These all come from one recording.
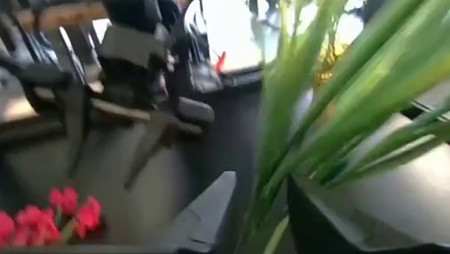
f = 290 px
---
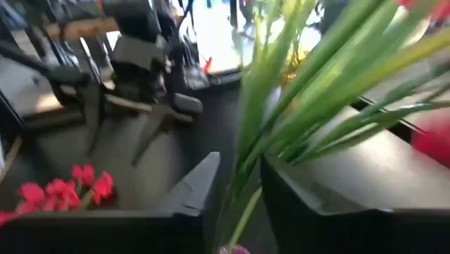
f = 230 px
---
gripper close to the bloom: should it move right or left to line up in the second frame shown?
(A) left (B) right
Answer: A
